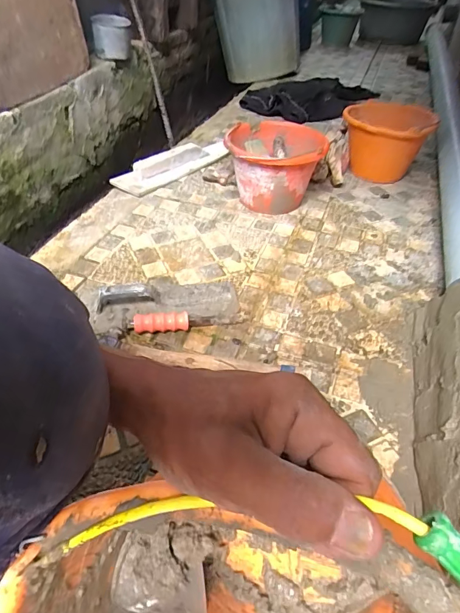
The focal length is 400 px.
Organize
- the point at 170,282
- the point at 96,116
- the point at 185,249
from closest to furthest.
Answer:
1. the point at 170,282
2. the point at 185,249
3. the point at 96,116

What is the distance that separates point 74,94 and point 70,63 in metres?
0.079

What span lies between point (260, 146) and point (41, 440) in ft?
3.404

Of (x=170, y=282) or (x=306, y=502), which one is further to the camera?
(x=170, y=282)

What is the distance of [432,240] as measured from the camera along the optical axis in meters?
0.936

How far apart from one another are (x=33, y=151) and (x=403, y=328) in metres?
1.007

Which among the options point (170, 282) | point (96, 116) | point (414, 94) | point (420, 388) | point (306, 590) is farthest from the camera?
point (414, 94)

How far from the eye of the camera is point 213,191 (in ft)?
3.571

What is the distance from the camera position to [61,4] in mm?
1041

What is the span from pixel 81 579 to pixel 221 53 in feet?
7.406

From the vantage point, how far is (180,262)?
83.8 centimetres

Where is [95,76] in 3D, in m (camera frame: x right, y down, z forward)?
(-0.418, -0.718, 1.233)

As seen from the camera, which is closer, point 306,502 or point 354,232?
point 306,502

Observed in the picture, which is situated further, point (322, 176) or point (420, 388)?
point (322, 176)

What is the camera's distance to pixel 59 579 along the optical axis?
0.272 m

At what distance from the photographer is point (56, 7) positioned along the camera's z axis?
1021 millimetres

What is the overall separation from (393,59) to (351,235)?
1.985m

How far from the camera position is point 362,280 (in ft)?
2.684

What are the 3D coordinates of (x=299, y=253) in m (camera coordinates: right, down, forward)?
(0.155, -0.118, 0.878)

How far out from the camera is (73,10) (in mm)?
1099

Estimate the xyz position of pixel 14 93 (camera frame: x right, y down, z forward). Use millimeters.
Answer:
(-522, -515, 957)

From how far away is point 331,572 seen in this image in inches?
15.29

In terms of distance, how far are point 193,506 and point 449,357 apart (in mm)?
488
